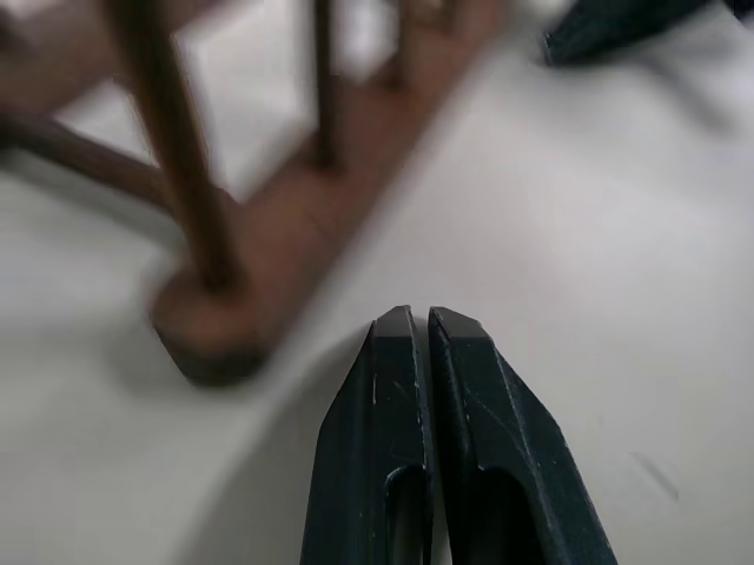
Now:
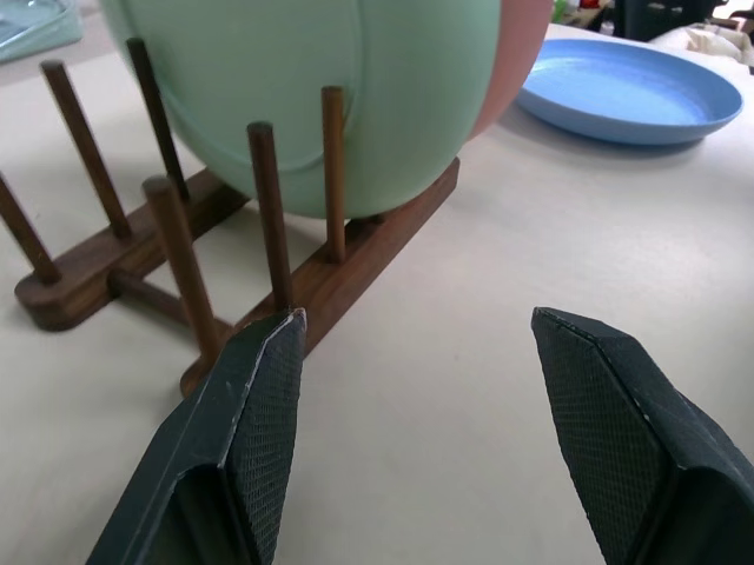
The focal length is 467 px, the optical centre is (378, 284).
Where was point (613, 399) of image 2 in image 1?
on the gripper
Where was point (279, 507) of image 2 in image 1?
on the gripper
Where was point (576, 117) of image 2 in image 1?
out of view
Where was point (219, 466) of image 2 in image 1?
on the gripper
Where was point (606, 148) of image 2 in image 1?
out of view
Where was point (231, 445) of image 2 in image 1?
on the gripper
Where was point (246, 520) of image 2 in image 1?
on the gripper
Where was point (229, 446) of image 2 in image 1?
on the gripper
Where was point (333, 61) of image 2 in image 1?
out of view
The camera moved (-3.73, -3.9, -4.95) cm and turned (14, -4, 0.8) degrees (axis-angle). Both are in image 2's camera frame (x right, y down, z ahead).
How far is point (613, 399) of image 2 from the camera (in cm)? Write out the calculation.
Same point in image 1: it moves with the camera, so can't triangulate
Depth: about 7.0 cm
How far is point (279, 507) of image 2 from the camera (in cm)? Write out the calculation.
Same point in image 1: it moves with the camera, so can't triangulate
Depth: about 7.8 cm
